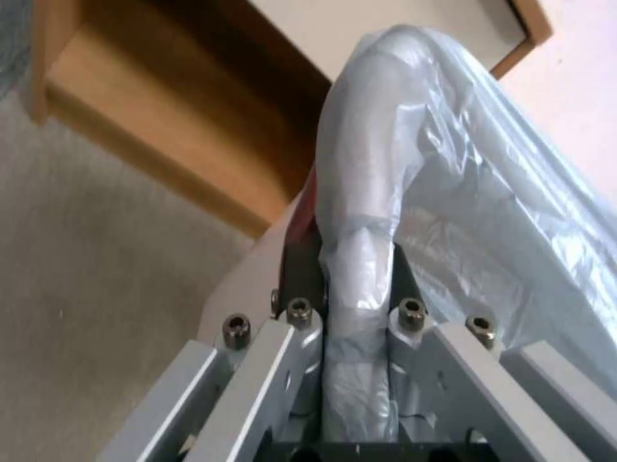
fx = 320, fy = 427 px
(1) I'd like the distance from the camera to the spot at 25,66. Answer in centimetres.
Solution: The camera is 41.0 centimetres from the spot at 25,66.
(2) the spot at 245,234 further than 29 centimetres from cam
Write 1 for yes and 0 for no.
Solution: 1
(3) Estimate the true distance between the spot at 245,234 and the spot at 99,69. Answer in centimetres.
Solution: They're about 26.2 centimetres apart.
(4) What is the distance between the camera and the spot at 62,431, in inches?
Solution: 12.6 inches, roughly.
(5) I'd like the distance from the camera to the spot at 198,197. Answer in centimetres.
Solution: Approximately 47.3 centimetres.
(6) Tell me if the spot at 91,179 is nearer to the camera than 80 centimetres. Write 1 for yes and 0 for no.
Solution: 1
